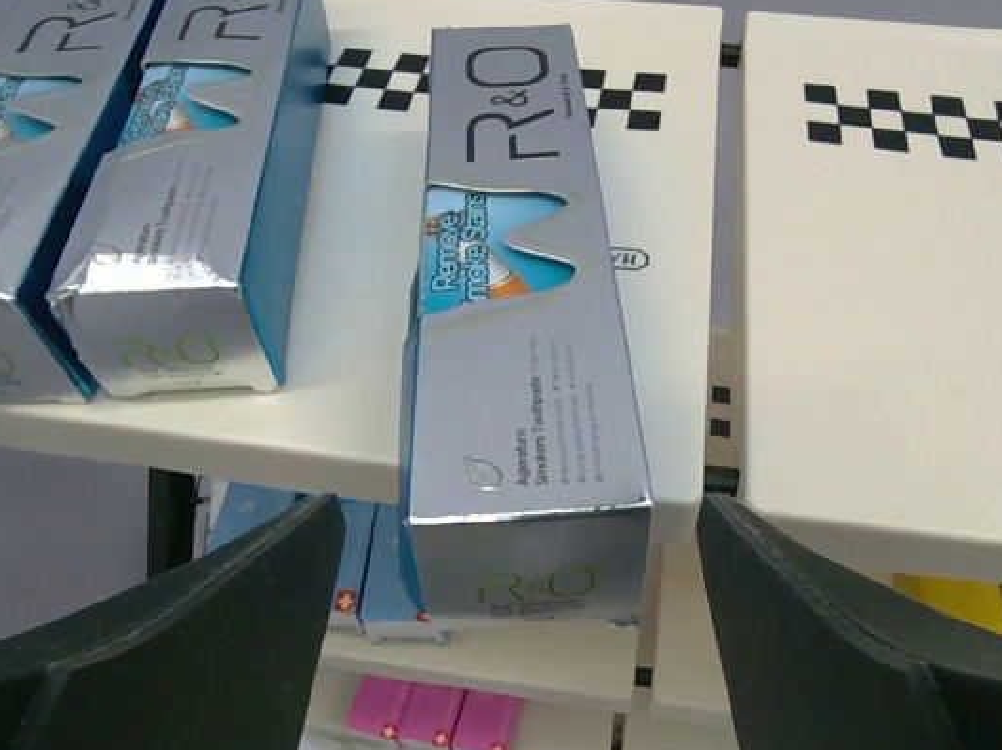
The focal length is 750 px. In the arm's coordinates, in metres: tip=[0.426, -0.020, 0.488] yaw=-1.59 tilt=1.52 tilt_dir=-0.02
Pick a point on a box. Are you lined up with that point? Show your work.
Box: at (172, 292)
Going straight down, the gripper lands at: (512, 508)
Error right in the picture: about -0.081 m
Error up in the picture: about 0.054 m
Picture right, in the arm's axes = (cos(yaw), sin(yaw)) = (cos(-1.59), sin(-1.59)) = (-0.019, -1.000)
Picture up, in the arm's axes = (-sin(yaw), cos(yaw)) = (1.000, -0.019)
Move = error right * picture right + error up * picture up = -0.081 * (-0.019, -1.000) + 0.054 * (1.000, -0.019) = (0.056, 0.080) m
New position = tip + move = (0.426, -0.020) + (0.056, 0.080) = (0.482, 0.060) m
Distance to move = sqrt(0.056^2 + 0.080^2) = 0.098 m
Lined up (within 0.02 m)? 0.098 >= 0.02, so no
